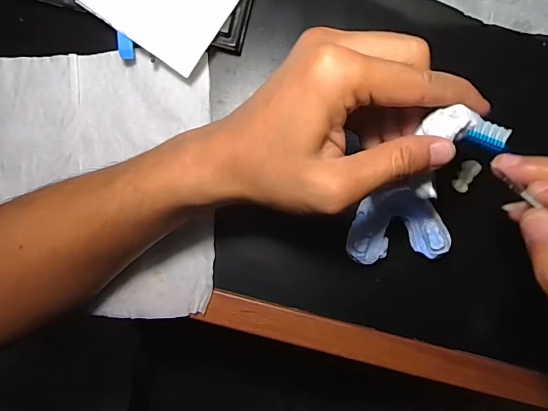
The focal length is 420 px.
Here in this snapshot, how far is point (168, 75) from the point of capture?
0.959 feet

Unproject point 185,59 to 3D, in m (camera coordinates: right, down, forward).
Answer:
(-0.058, -0.096, 0.277)

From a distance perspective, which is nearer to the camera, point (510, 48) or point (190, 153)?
point (190, 153)

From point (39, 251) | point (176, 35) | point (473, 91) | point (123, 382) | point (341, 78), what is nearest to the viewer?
point (341, 78)

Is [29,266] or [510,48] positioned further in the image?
[510,48]

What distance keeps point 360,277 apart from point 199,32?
20.0 cm

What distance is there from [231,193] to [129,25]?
5.92 inches

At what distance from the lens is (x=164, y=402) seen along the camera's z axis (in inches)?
21.33

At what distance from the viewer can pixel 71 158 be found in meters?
0.295

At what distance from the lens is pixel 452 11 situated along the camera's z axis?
0.955 ft

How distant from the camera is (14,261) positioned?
0.226 metres

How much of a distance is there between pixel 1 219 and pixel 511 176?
262 mm

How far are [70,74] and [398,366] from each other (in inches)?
12.10

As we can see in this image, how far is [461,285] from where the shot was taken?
11.25 inches

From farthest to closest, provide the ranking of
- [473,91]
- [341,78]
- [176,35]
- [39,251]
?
[176,35], [39,251], [473,91], [341,78]

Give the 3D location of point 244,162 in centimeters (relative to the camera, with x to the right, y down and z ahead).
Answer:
(-1.4, -2.1, 20.5)

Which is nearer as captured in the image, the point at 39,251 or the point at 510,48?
the point at 39,251

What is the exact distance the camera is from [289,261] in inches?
11.88

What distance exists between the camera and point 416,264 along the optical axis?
0.934 feet

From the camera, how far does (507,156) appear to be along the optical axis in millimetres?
194

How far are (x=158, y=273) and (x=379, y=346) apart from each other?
0.164 metres

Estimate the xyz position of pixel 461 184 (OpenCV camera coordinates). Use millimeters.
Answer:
(132, -15, 288)

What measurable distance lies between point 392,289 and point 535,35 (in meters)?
0.212
